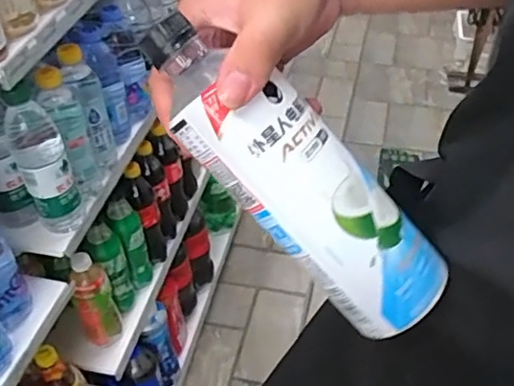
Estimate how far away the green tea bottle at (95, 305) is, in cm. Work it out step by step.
Endpoints: (78, 252), (108, 345)
Physical span ~ 16.9 cm
Span in the image = sqrt((108 - 78)**2 + (345 - 252)**2) = 98 px
Focal length ~ 580 px
Depth = focal length * physical span / span in the image = 580 * 16.9 / 98 = 100.0 cm
